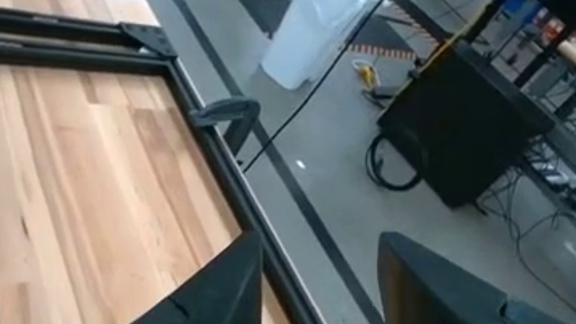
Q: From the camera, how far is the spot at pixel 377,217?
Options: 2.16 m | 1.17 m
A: 2.16 m
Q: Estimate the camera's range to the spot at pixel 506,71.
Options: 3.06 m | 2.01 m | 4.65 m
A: 3.06 m
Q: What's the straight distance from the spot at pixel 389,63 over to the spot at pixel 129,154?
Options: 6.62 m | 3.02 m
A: 3.02 m
